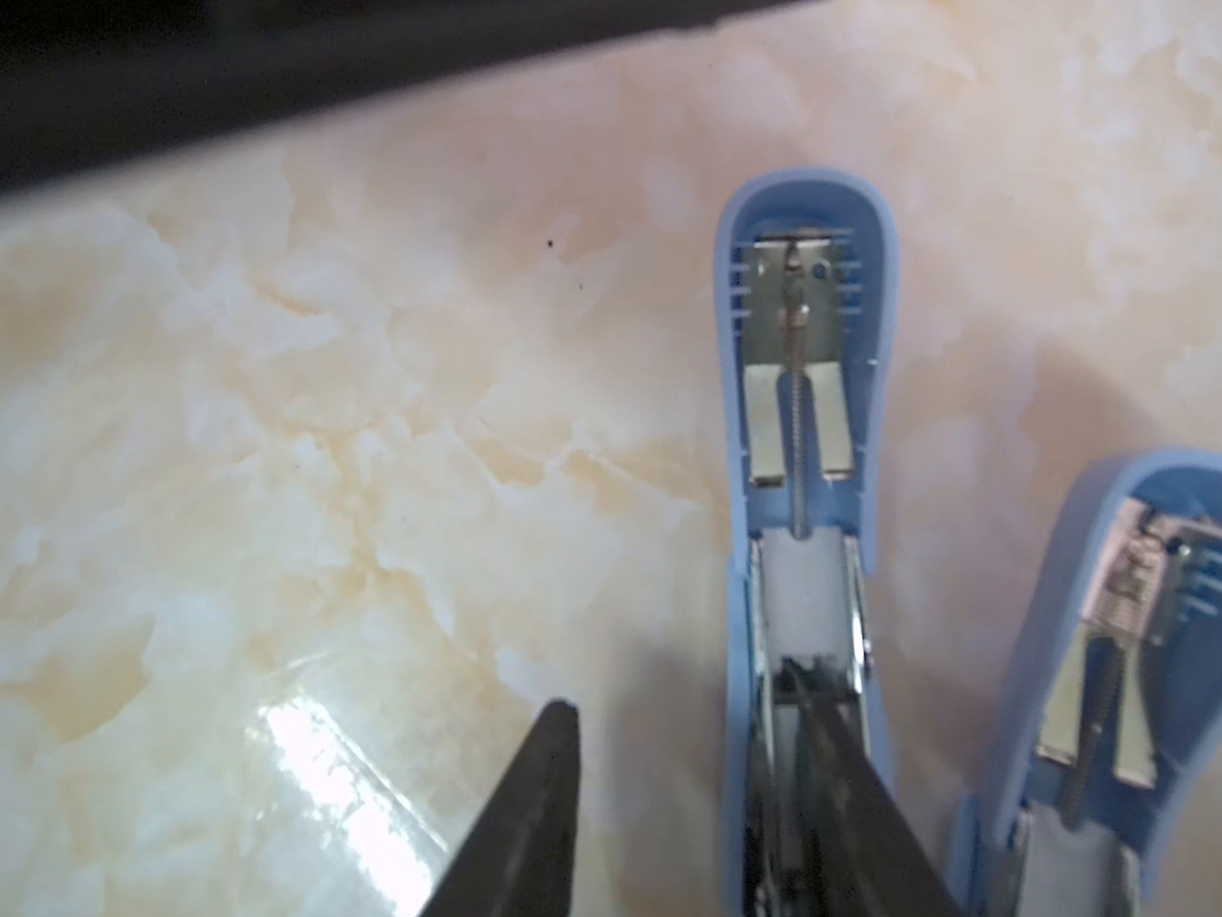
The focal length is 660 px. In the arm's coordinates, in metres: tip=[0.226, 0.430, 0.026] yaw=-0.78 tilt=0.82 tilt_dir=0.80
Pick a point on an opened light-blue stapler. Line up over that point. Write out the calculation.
Opened light-blue stapler: pixel (806, 403)
Going straight down, the gripper lands at: (676, 718)
Offset right in the picture ≈ 0.021 m
Offset up in the picture ≈ 0.045 m
Picture right, in the arm's axes = (cos(yaw), sin(yaw)) = (cos(-0.78), sin(-0.78)) = (0.711, -0.703)
Picture up, in the arm's axes = (-sin(yaw), cos(yaw)) = (0.703, 0.711)
Move = offset right · picture right + offset up · picture up = 0.021 · (0.711, -0.703) + 0.045 · (0.703, 0.711) = (0.047, 0.017) m
Target = tip + move = (0.226, 0.430) + (0.047, 0.017) = (0.273, 0.447) m
Distance to move = √(0.047² + 0.017²) = 0.050 m
Lined up before moving (within 0.02 m)? 0.050 ≥ 0.02, so no
